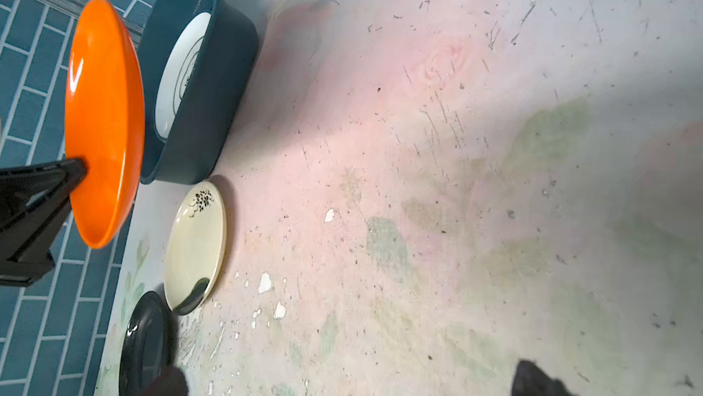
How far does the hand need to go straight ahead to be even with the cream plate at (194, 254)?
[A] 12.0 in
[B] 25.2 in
[A] 12.0 in

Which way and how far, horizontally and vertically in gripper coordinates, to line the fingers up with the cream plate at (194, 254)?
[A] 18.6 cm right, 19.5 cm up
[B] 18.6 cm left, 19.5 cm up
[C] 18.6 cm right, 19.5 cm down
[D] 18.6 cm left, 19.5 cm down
[D] 18.6 cm left, 19.5 cm down

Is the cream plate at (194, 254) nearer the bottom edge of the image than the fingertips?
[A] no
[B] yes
[A] no

